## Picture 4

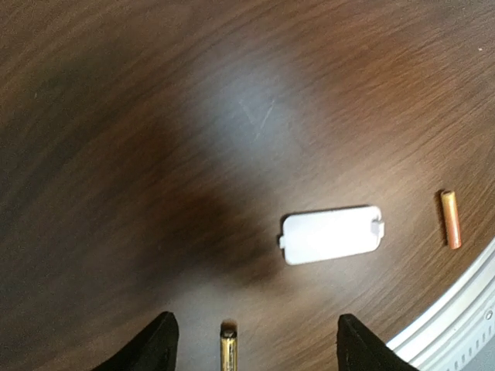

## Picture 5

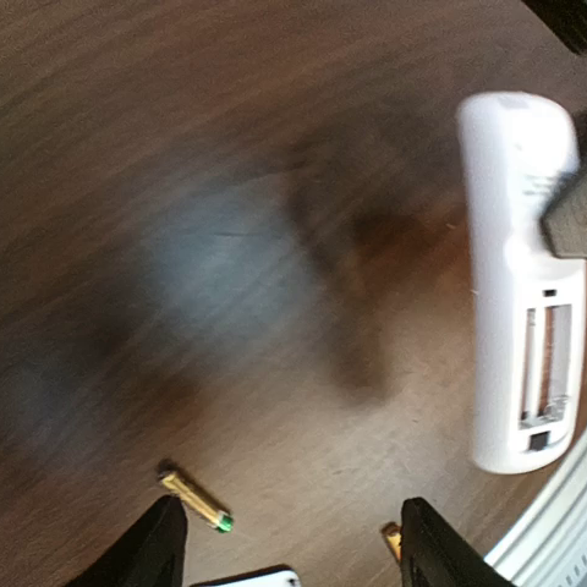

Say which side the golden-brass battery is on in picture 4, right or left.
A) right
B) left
A) right
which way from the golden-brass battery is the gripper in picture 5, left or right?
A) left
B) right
B) right
